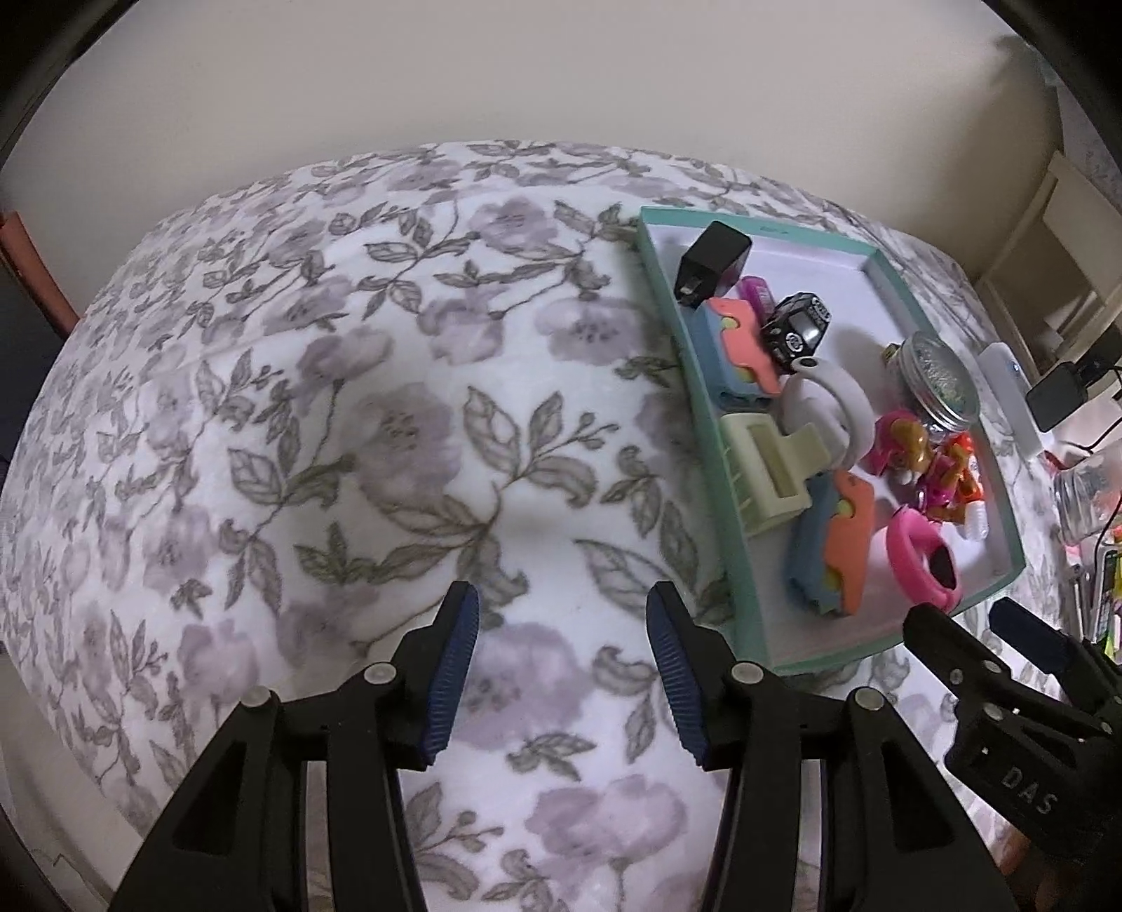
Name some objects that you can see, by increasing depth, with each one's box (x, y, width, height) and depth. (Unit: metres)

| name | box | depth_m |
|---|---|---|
| white plastic ring | [780, 356, 96, 113] | 0.167 |
| colorful toy figurine | [865, 409, 68, 74] | 0.176 |
| black toy car | [762, 293, 69, 79] | 0.200 |
| blue and orange block | [686, 298, 94, 112] | 0.206 |
| purple plastic object | [734, 276, 42, 50] | 0.243 |
| teal-rimmed white tray | [638, 207, 387, 468] | 0.262 |

